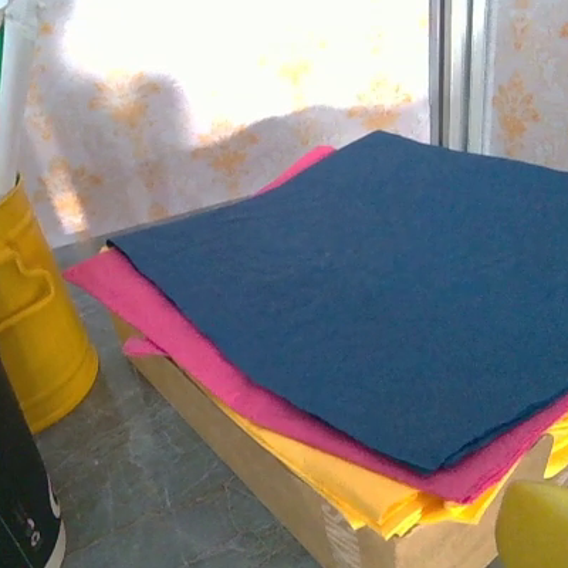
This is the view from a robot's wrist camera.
The forward offset of the dark blue cloth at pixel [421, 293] from the gripper's fingertips along the tool axis is 12.2 cm.
The TCP must translate sideways to align with the dark blue cloth, by 7.7 cm right.
